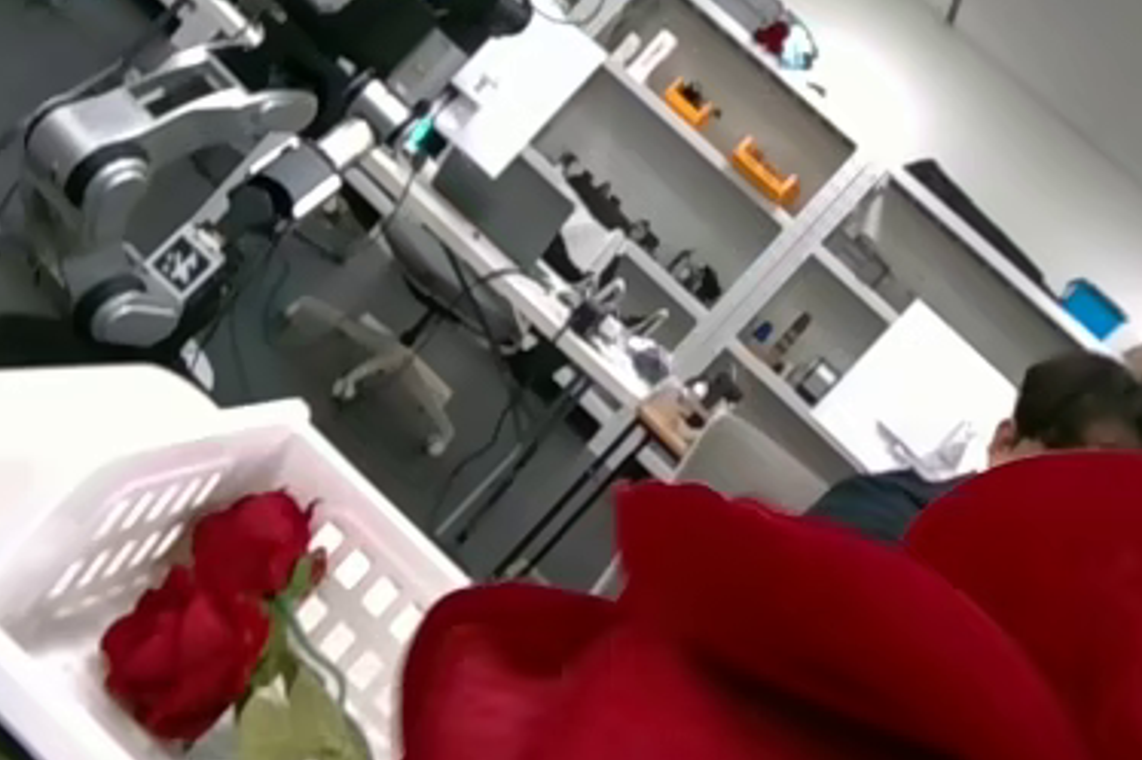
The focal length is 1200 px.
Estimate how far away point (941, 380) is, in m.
2.991
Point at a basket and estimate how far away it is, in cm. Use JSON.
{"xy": [44, 602], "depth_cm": 58.5}
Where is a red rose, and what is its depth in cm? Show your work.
Pixel: (181, 657)
Edge pixels: (137, 601), (236, 700)
Apparent span = sqrt((236 - 137)^2 + (700 - 601)^2) = 140 px
Real span: about 7.3 cm
Depth = focal length * real span / apparent span = 1200 * 7.3 / 140 = 62.6 cm
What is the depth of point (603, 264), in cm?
381.3
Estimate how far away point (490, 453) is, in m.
3.911
